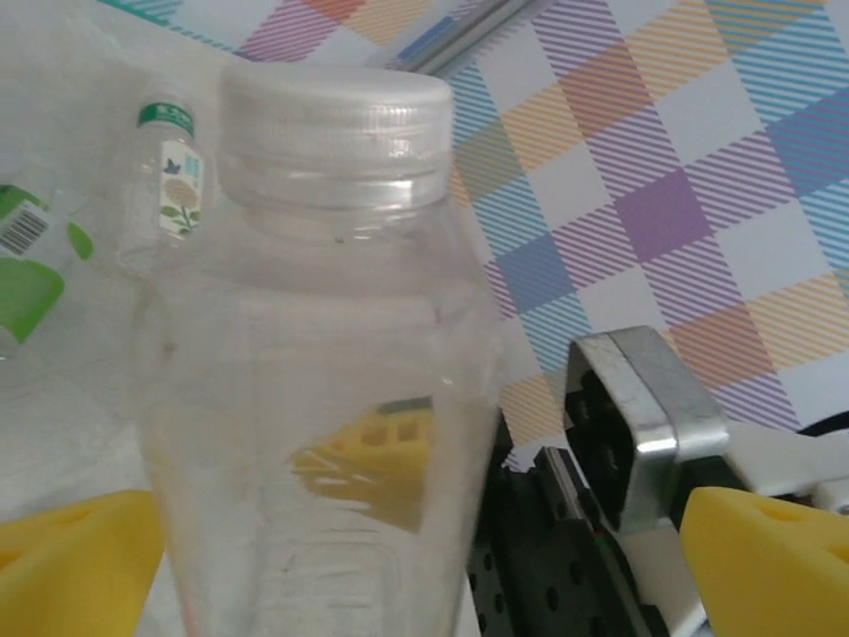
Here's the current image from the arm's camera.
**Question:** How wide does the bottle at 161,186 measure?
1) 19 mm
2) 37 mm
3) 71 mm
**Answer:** 3)

